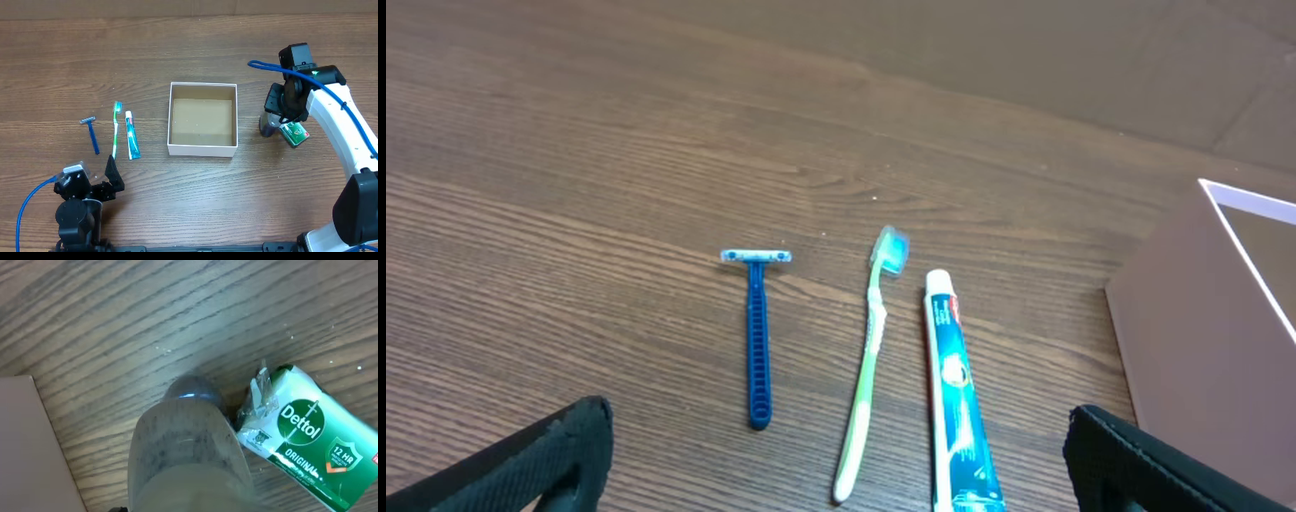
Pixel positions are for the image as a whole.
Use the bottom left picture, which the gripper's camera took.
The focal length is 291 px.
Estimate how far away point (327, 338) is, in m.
0.185
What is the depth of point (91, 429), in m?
0.212
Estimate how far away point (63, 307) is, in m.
0.196
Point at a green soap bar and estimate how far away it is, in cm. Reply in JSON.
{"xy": [318, 442], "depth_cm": 17.2}
